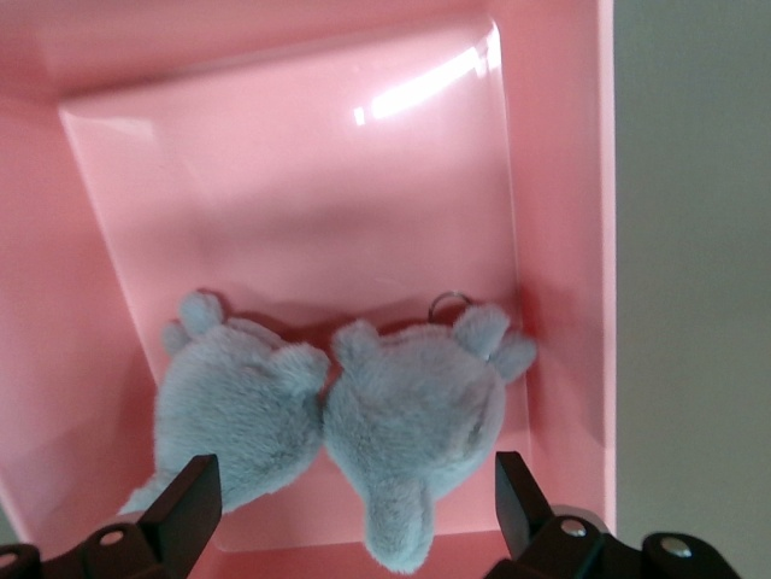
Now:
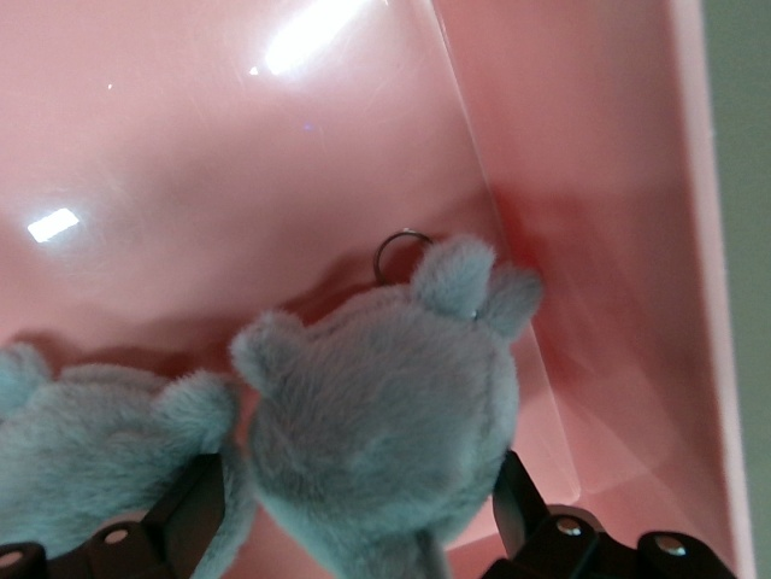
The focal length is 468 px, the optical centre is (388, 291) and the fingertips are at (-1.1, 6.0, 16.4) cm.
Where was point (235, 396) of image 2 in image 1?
[322, 367]
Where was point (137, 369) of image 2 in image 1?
[271, 331]
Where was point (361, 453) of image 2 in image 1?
[400, 418]
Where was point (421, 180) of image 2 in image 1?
[473, 260]
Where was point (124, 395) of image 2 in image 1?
[257, 345]
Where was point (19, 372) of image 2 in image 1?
[207, 312]
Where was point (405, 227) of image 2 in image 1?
[456, 289]
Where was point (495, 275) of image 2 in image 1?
[507, 336]
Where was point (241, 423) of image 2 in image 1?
[322, 386]
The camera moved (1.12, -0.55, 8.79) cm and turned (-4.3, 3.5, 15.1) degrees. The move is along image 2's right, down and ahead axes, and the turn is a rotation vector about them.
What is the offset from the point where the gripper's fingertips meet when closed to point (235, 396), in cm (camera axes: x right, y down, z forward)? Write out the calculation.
Same point in image 1: (322, 367)
Lens distortion: small
With the camera's turn undone = (322, 367) rotated by (4.3, -3.5, -15.1) degrees = (311, 350)
Shift in x = 311 - 235 = 76 px
Pixels from centre = 311 - 388 = -77 px
Depth = (focal length * move right - pixels from centre * move ahead) / shift = (468 * 1.12 - (-77) * 8.79) / 76 = (524.16 - (-676.83)) / 76 = 1200.99 / 76 = 15.8 cm
Right of the camera = (x - centre x) * depth / focal length = (235 - 388) * 15.8 / 468 = -5.2 cm
Down from the camera = (y - centre y) * depth / focal length = (396 - 291) * 15.8 / 468 = 3.5 cm
Offset = (right, down, depth) - fingertips = (-5.2, 3.5, 15.8) - (-1.1, 6.0, 16.4) = (-4.1, -2.5, -0.6) cm
If I closed now, would that point be between the fingertips? no
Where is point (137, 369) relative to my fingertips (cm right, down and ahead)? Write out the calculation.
Same point in image 1: (271, 331)
Lens distortion: small
With the camera's turn undone = (271, 331) rotated by (4.3, -3.5, -15.1) degrees = (251, 330)
Shift in x = 251 - 137 = 114 px
Pixels from centre = 251 - 388 = -137 px
Depth = (focal length * move right - pixels from centre * move ahead) / shift = (468 * 1.12 - (-137) * 8.79) / 114 = (524.16 - (-1204.23)) / 114 = 1728.39 / 114 = 15.2 cm
Right of the camera = (x - centre x) * depth / focal length = (137 - 388) * 15.2 / 468 = -8.2 cm
Down from the camera = (y - centre y) * depth / focal length = (369 - 291) * 15.2 / 468 = 2.5 cm
Offset = (right, down, depth) - fingertips = (-8.2, 2.5, 15.2) - (-1.1, 6.0, 16.4) = (-7.1, -3.5, -1.2) cm
If I closed now, would that point be between the fingertips? no
